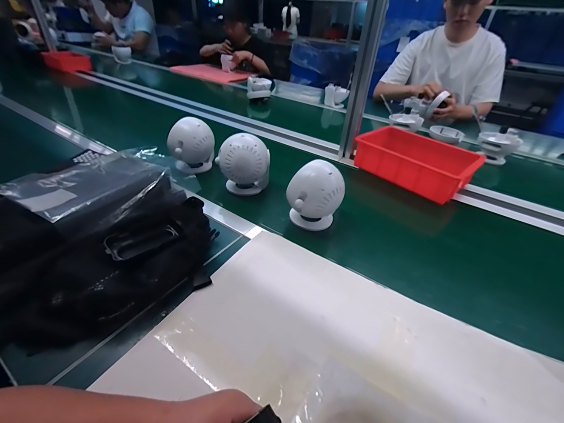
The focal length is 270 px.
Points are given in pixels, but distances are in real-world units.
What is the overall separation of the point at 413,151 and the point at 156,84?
2125mm

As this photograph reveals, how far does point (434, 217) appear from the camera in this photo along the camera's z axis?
72.9cm

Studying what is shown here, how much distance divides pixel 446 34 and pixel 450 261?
3.559 ft

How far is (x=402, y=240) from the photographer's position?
2.509 ft

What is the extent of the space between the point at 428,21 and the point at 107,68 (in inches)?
97.24

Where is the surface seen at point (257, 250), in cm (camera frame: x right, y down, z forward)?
(-4.4, 7.0, 49.0)

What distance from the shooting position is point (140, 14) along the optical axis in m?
2.042

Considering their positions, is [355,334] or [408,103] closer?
[355,334]

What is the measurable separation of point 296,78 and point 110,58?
152.3cm

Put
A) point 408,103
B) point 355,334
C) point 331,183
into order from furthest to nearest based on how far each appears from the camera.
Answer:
point 408,103 > point 331,183 > point 355,334

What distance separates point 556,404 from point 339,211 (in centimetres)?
56.1

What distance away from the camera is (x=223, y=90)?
1816mm

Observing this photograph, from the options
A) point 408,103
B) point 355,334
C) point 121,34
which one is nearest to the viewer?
point 355,334

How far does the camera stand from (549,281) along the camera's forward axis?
591mm

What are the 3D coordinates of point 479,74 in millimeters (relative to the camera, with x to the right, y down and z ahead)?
(900, -623, 1231)

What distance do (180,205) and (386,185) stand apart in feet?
1.788

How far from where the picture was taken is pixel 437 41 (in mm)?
1264

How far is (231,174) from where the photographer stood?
60.0cm

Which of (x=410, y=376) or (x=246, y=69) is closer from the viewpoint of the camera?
(x=410, y=376)

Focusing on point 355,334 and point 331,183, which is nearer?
point 355,334

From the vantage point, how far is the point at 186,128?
2.111 feet

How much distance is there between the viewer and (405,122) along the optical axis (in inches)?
37.75

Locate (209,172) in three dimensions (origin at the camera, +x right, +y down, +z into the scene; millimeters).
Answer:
(-200, -105, 740)
